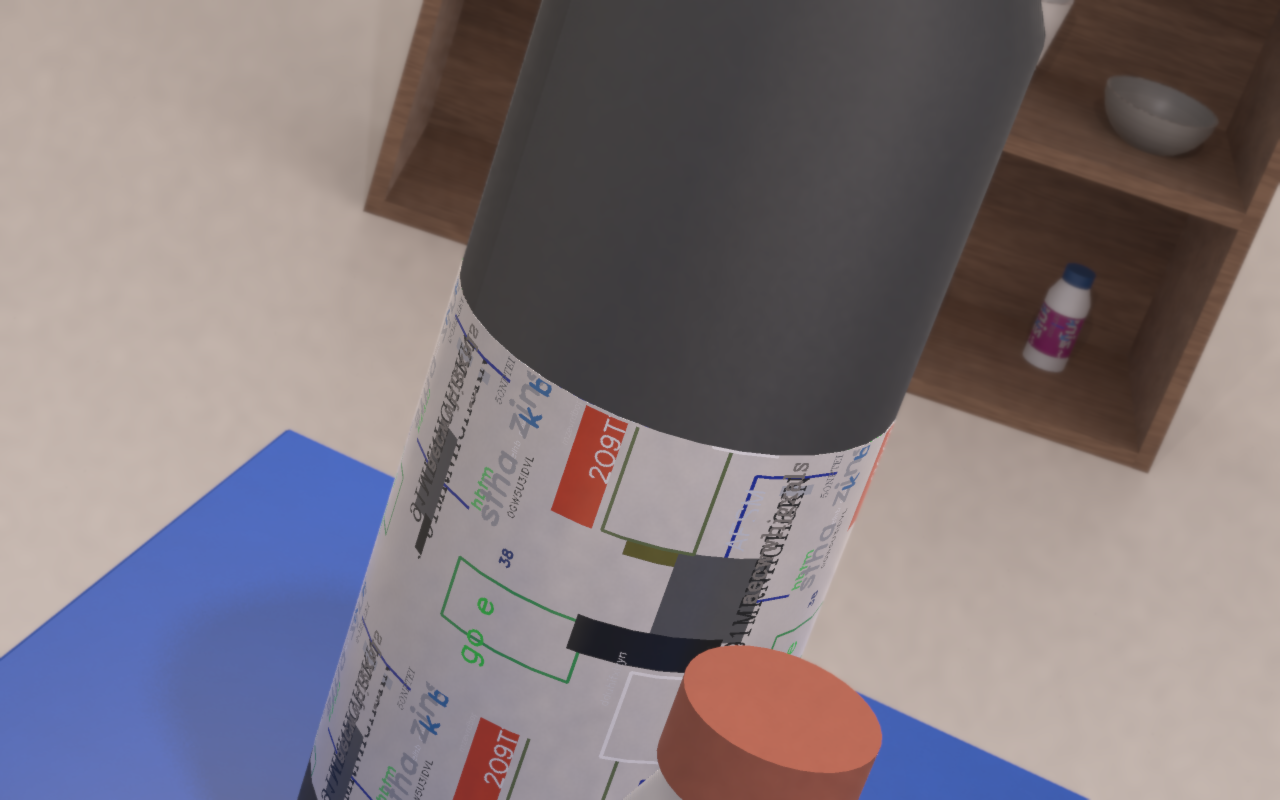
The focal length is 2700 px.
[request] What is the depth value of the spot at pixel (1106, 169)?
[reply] 241.4 cm
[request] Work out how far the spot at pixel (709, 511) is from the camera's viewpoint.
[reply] 48.5 cm
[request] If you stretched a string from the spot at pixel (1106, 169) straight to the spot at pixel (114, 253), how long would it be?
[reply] 87.4 cm
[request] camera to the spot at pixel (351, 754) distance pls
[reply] 53.4 cm
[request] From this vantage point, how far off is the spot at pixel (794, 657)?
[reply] 40.1 cm
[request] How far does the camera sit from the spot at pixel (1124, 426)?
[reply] 257.3 cm
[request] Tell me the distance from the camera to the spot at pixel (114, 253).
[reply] 228.8 cm
